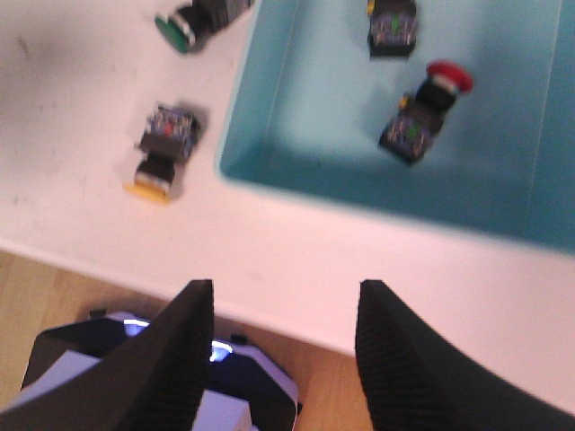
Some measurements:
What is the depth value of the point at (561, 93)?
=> 13.4 in
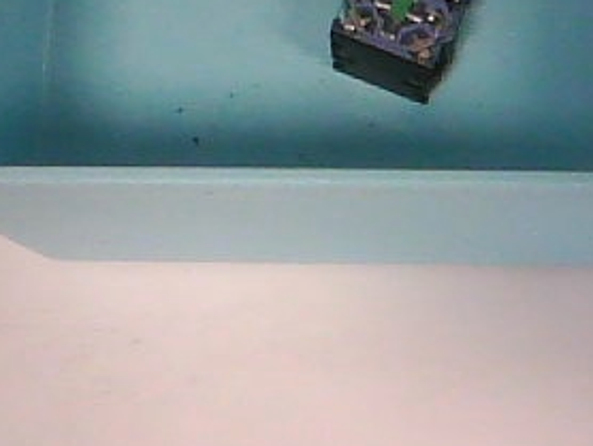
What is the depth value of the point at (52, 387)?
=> 12.8 in
